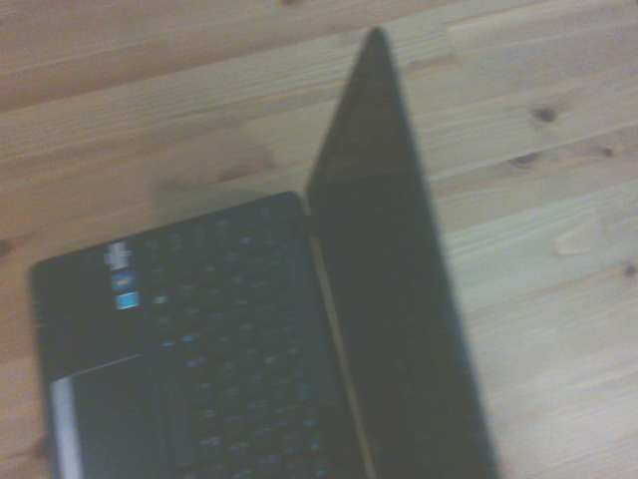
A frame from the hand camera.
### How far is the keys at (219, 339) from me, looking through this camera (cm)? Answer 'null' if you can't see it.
Approximately 42.7 cm

